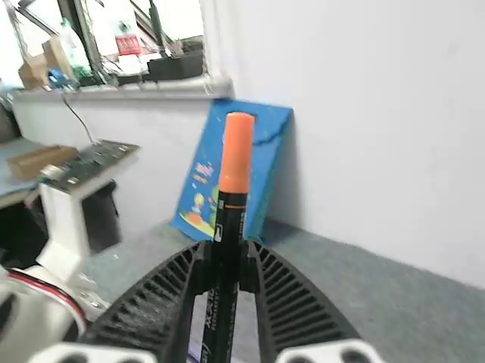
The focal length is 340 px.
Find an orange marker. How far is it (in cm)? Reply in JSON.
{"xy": [234, 159], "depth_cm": 12.5}
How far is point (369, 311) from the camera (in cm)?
42.2
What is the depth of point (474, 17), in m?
0.348
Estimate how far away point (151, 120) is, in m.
0.873
